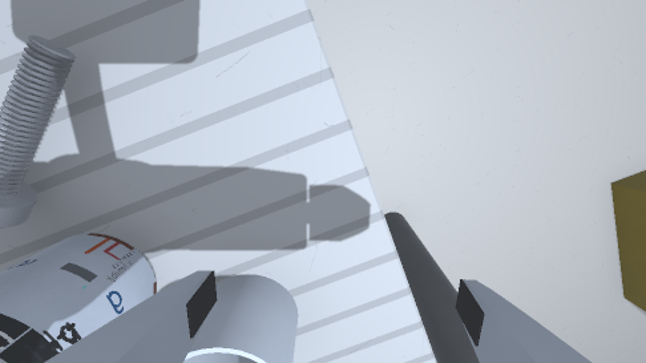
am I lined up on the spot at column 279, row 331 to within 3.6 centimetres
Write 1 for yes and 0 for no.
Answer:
0
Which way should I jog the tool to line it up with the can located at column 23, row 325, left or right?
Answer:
left
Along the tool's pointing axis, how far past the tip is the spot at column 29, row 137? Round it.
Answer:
6 centimetres
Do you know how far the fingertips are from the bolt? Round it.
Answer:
20 centimetres
